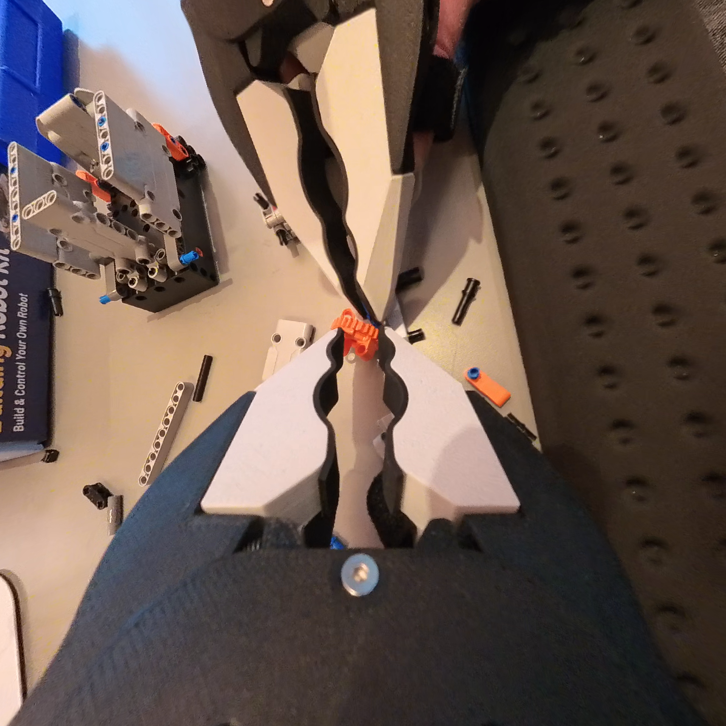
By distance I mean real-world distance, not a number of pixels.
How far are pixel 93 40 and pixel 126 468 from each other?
0.404 metres

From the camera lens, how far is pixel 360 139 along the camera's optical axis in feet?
0.339

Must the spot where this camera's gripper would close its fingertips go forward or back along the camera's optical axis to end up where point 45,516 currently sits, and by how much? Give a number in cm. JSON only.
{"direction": "forward", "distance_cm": 7.5}

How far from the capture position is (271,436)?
0.079 m

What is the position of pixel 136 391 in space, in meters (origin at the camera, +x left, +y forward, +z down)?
(0.163, 0.219, 0.020)

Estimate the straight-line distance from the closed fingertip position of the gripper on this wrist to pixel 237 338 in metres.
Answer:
0.097

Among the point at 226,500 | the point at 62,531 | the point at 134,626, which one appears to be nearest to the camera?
the point at 134,626

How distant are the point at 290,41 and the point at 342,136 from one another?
1.72 inches

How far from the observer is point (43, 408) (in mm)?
233

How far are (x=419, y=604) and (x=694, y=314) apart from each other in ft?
0.497

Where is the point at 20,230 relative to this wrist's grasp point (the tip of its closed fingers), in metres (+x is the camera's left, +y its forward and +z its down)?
(0.181, 0.009, -0.054)

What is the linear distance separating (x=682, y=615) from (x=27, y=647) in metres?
0.381

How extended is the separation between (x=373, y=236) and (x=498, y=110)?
10.9 cm

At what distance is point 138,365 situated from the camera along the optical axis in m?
0.222

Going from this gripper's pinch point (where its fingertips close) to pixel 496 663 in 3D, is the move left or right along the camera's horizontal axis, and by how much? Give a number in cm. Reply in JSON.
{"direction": "right", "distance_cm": 1.8}

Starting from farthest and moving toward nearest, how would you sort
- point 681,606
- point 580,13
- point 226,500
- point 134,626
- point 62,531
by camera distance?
point 62,531, point 580,13, point 681,606, point 226,500, point 134,626

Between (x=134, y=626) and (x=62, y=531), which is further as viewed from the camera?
(x=62, y=531)

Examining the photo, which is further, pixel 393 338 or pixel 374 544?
pixel 374 544

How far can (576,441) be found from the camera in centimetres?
12.7

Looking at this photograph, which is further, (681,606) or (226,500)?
(681,606)

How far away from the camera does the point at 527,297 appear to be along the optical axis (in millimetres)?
143

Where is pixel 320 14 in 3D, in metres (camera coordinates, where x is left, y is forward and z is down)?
(0.013, 0.090, -0.103)

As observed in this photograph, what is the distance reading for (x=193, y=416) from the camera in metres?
0.202

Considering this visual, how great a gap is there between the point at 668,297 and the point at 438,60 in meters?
0.124

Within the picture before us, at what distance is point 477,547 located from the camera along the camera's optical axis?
5.7cm

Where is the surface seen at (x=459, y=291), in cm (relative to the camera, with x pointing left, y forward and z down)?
(-5.3, 16.5, -3.9)

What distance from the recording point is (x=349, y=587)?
1.96 inches
